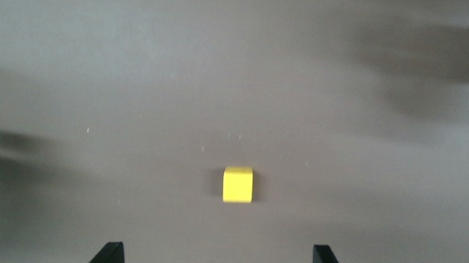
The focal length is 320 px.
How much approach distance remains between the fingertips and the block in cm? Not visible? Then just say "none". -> 38.0 cm
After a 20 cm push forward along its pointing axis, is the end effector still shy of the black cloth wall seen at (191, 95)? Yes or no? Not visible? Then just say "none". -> none
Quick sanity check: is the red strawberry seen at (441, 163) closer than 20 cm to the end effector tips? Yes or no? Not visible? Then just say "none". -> none
